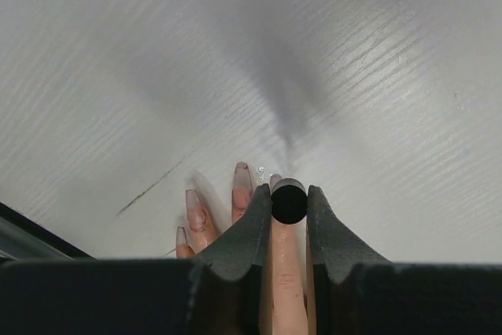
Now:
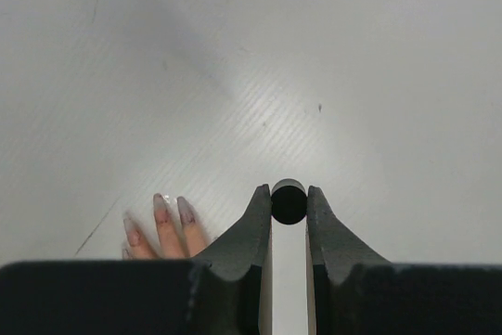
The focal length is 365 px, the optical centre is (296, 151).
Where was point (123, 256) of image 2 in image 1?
[178, 238]
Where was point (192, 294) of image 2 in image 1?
on the gripper
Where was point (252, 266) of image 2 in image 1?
on the gripper
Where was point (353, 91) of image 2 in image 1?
out of view
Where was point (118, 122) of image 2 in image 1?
[210, 36]
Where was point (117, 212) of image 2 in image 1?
[180, 176]
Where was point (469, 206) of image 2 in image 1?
out of view
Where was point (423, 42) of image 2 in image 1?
out of view
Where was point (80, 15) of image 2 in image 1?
out of view
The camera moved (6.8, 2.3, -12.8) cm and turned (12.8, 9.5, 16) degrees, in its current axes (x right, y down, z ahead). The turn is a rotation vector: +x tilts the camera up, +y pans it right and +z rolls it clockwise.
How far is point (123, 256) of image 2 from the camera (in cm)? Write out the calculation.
Match in image 1: (178, 238)
Lens distortion: small
Without the rotation = (178, 238) rotated by (-12.8, -9.5, -16) degrees = (139, 385)
Shift in y = 385 - 256 = 129 px
Pixels from centre = 385 - 151 = 234 px
Depth = (focal length × move down - pixels from centre × move ahead) / shift = (365 × 2.3 - 234 × (-12.8)) / 129 = (839.5 - (-2995.2)) / 129 = 3834.7 / 129 = 29.7 cm
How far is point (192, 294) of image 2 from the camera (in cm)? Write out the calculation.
Match in image 1: it moves with the camera, so can't triangulate
Depth ≈ 4.1 cm
